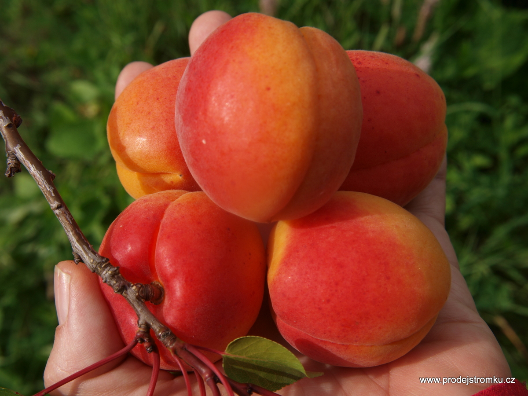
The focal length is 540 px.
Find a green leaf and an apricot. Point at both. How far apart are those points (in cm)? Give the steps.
Green leaf: at (263, 363), depth ≈ 15.2 cm
Apricot: at (269, 117), depth ≈ 13.5 cm
Gap in the image plane ≈ 6.7 cm
Depth gap = 15.2 - 13.5 = 1.7 cm
Distance = √(gap in the image plane² + depth gap²) = √(6.7² + 1.7²) = 6.9 cm
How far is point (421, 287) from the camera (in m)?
0.15
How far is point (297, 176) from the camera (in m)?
0.14
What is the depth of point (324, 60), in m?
0.14
